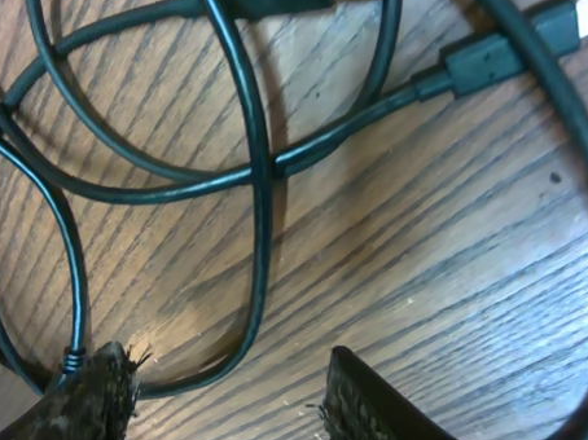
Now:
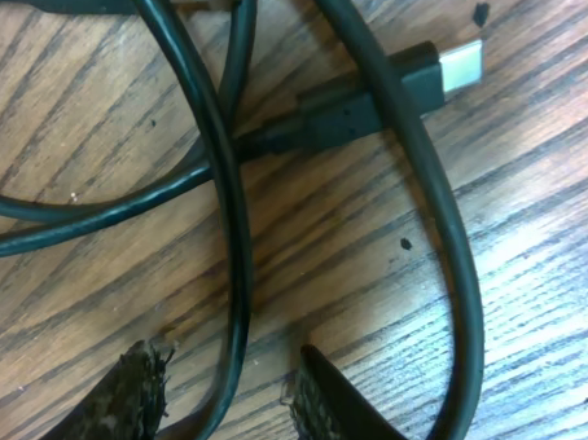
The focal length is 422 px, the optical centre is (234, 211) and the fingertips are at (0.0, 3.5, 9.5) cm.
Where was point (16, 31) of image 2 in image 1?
[208, 37]
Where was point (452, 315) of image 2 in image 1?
out of view
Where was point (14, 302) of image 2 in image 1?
[197, 258]
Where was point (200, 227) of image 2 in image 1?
[357, 179]
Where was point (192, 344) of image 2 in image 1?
[350, 287]
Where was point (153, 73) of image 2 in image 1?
[317, 54]
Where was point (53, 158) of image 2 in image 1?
[234, 133]
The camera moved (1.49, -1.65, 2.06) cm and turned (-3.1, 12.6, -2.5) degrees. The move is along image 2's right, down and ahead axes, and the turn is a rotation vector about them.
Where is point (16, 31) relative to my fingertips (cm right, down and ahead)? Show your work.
Match in image 1: (208, 37)
Lens distortion: small
With the camera's turn undone = (208, 37) rotated by (3.1, -12.6, 2.5) degrees = (119, -1)
Shift in x = 119 - 16 = 103 px
Pixels from centre = 119 - 234 = -115 px
Depth = (focal length · move right - pixels from centre · move ahead) / shift = (422 · 1.49 - (-115) · 2.06) / 103 = (628.78 - (-236.9)) / 103 = 865.68 / 103 = 8.4 cm
Right of the camera = (x - centre x) · depth / focal length = (16 - 234) · 8.4 / 422 = -4.3 cm
Down from the camera = (y - centre y) · depth / focal length = (31 - 211) · 8.4 / 422 = -3.6 cm
Offset = (right, down, depth) - fingertips = (-4.3, -3.6, 8.4) - (0.0, 3.5, 9.5) = (-4.3, -7.1, -1.1) cm
If I closed now, would that point be between the fingertips? no
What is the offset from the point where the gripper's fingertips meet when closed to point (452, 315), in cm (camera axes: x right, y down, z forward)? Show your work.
Match in image 1: out of view, so can't triangulate
Depth ≈ 8.7 cm
Right of the camera = (x - centre x) · depth / focal length = (452 - 234) · 8.7 / 422 = 4.5 cm
Down from the camera = (y - centre y) · depth / focal length = (315 - 211) · 8.7 / 422 = 2.1 cm
Offset = (right, down, depth) - fingertips = (4.5, 2.1, 8.7) - (0.0, 3.5, 9.5) = (4.5, -1.4, -0.8) cm
If I closed now, would that point be between the fingertips? maybe
